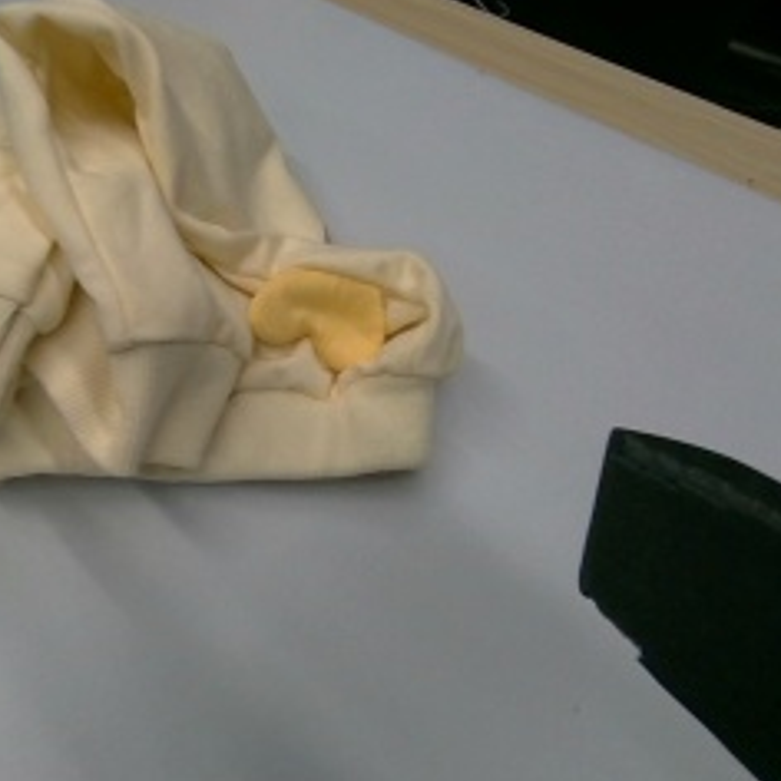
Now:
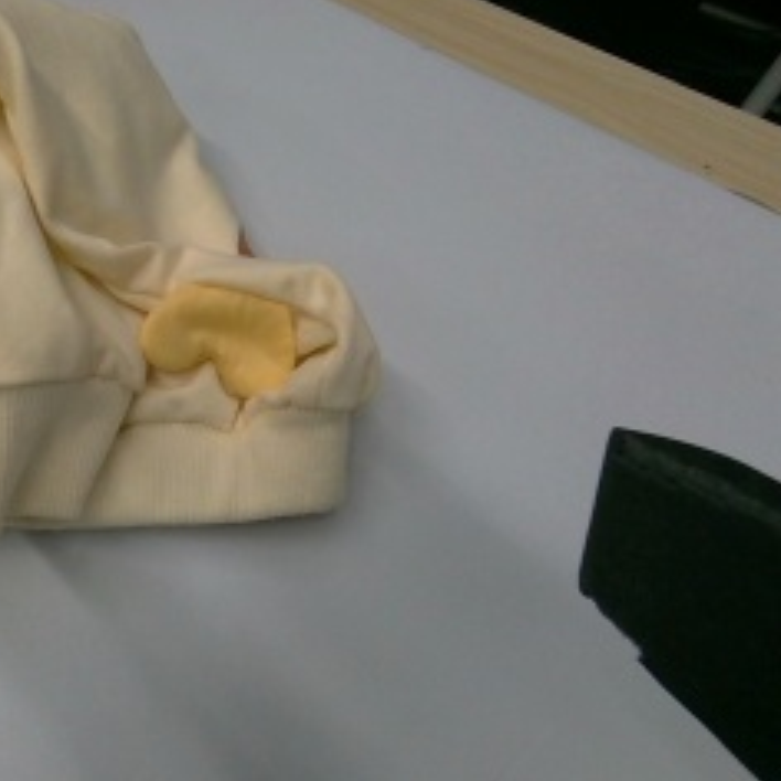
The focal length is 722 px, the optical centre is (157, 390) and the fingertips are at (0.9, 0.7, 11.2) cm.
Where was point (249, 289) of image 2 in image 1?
[346, 272]
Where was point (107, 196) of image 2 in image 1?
[217, 192]
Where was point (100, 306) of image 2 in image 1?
[215, 284]
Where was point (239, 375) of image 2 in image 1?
[334, 349]
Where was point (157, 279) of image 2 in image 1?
[262, 264]
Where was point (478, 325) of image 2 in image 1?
[543, 316]
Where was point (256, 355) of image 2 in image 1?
[349, 332]
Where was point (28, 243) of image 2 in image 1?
[162, 224]
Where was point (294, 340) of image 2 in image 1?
[384, 318]
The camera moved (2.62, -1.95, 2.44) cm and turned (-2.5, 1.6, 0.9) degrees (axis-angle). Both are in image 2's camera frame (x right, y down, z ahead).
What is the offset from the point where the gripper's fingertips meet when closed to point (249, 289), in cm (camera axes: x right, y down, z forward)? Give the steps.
In image 1: (346, 272)
Lens distortion: small
Without the rotation = (346, 272) rotated by (2.5, -1.6, -0.9) degrees = (324, 238)
Disparity in x = 324 - 249 = 75 px
Pixels from centre = 324 - 157 = 167 px
Depth = (focal length × move right - pixels from centre × move ahead) / disparity = (722 × 2.62 - 167 × 2.44) / 75 = (1891.64 - 407.48) / 75 = 1484.16 / 75 = 19.8 cm
Right of the camera = (x - centre x) × depth / focal length = (249 - 157) × 19.8 / 722 = 2.5 cm
Down from the camera = (y - centre y) × depth / focal length = (289 - 390) × 19.8 / 722 = -2.8 cm
Offset = (right, down, depth) - fingertips = (2.5, -2.8, 19.8) - (0.9, 0.7, 11.2) = (1.6, -3.5, 8.6) cm
Between the fingers? no
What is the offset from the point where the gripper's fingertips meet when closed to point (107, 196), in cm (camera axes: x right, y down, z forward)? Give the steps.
In image 1: (217, 192)
Lens distortion: small
Without the rotation = (217, 192) rotated by (2.5, -1.6, -0.9) degrees = (194, 157)
Disparity in x = 194 - 107 = 87 px
Pixels from centre = 194 - 157 = 37 px
Depth = (focal length × move right - pixels from centre × move ahead) / disparity = (722 × 2.62 - 37 × 2.44) / 87 = (1891.64 - 90.28) / 87 = 1801.36 / 87 = 20.7 cm
Right of the camera = (x - centre x) × depth / focal length = (107 - 157) × 20.7 / 722 = -1.4 cm
Down from the camera = (y - centre y) × depth / focal length = (196 - 390) × 20.7 / 722 = -5.6 cm
Offset = (right, down, depth) - fingertips = (-1.4, -5.6, 20.7) - (0.9, 0.7, 11.2) = (-2.3, -6.3, 9.5) cm
Between the fingers? no
